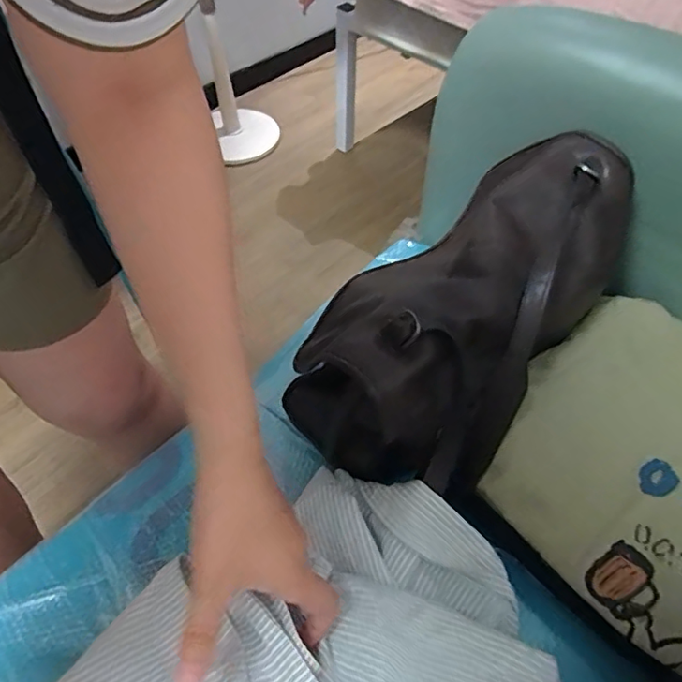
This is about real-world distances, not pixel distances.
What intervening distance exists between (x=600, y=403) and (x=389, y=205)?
93.7 centimetres

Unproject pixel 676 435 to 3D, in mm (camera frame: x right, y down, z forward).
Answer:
(303, 85, 489)

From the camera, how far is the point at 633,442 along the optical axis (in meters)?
0.484

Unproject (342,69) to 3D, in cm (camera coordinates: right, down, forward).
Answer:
(0.4, -69.8, 139.2)

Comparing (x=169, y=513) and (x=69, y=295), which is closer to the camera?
(x=69, y=295)

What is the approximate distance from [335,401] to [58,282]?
0.849ft

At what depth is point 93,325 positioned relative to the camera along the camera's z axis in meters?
0.540

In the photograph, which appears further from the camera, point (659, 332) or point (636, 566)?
point (659, 332)

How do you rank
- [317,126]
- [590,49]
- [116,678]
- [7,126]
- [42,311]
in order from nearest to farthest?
[116,678], [7,126], [42,311], [590,49], [317,126]

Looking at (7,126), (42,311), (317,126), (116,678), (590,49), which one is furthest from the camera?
(317,126)

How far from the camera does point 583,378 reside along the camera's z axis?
1.667 ft

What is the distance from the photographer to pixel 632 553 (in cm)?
44.2

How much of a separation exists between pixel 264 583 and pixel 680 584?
33.2cm

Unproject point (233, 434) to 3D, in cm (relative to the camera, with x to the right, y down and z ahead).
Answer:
(-6.2, 5.4, 31.2)

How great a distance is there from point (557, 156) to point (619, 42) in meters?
0.114

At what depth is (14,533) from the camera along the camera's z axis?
693 millimetres

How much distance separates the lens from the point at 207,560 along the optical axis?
0.992ft

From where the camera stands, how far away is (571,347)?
20.69 inches

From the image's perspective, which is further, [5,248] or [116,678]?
[5,248]

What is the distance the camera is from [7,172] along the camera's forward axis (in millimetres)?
408

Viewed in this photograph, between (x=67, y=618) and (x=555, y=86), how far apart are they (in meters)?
0.685

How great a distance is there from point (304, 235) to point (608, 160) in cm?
96.2

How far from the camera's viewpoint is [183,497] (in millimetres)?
532
